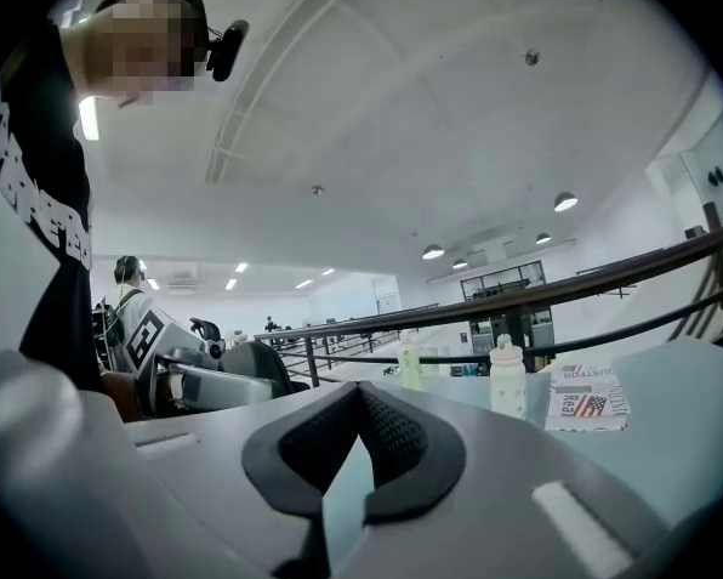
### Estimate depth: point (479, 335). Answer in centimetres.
708cm

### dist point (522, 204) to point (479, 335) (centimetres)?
542cm

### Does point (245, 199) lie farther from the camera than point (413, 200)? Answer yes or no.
no

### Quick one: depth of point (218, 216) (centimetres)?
237cm

